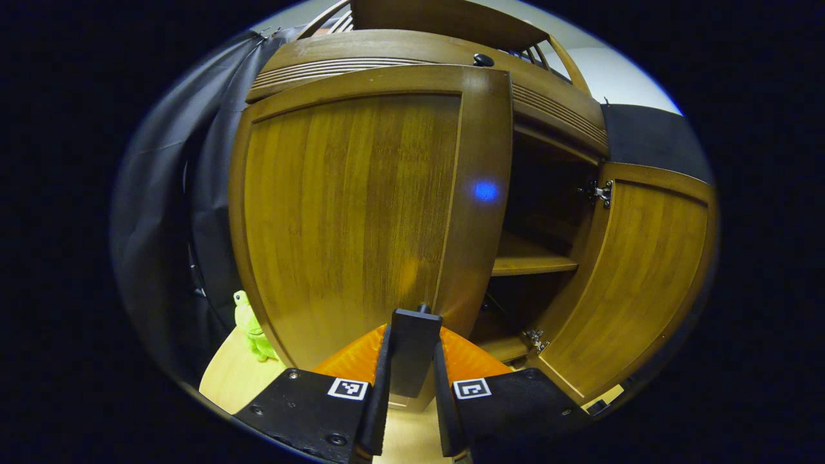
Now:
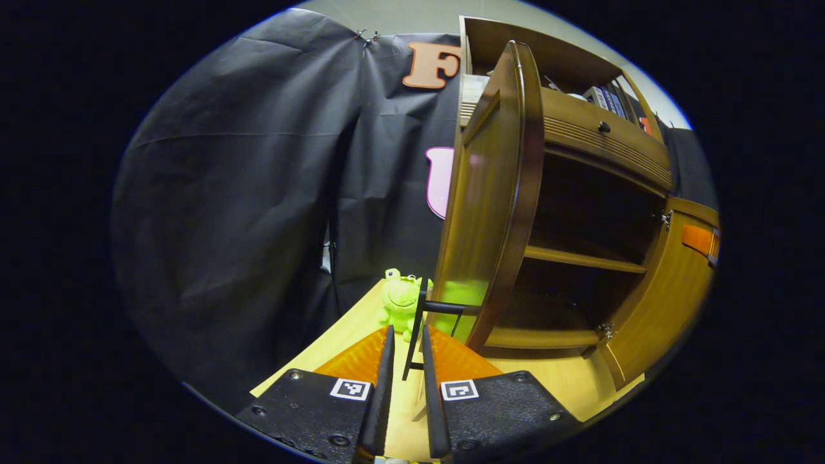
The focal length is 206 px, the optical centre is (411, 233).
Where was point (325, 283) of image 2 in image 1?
[205, 308]
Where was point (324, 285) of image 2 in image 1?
[204, 309]
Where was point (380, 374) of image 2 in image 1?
on the gripper
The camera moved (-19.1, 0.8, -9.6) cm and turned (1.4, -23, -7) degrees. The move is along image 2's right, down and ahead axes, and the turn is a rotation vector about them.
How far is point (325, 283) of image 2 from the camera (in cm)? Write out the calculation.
Same point in image 1: (205, 308)
Lens distortion: too large to triangulate
Depth ≈ 66.4 cm
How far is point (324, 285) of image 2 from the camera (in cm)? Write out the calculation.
Same point in image 1: (204, 309)
Lens distortion: too large to triangulate
Depth ≈ 66.1 cm
